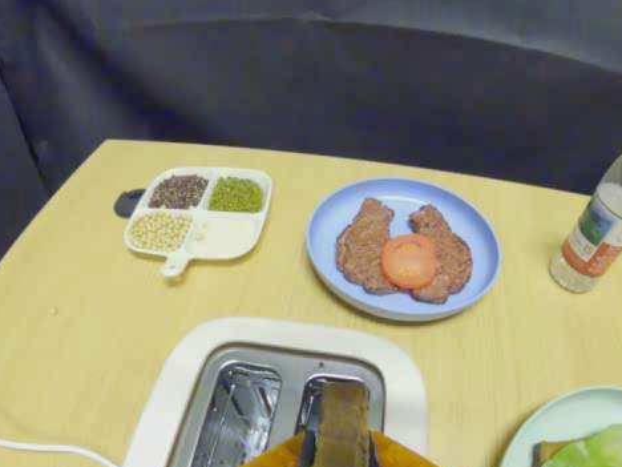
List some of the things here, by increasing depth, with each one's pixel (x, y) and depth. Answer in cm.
- red tomato slice: [408, 261], 42.2 cm
- white divided tray: [211, 236], 43.8 cm
- brown steak: [453, 257], 44.2 cm
- brown steak: [359, 245], 44.4 cm
- blue plate: [335, 212], 48.0 cm

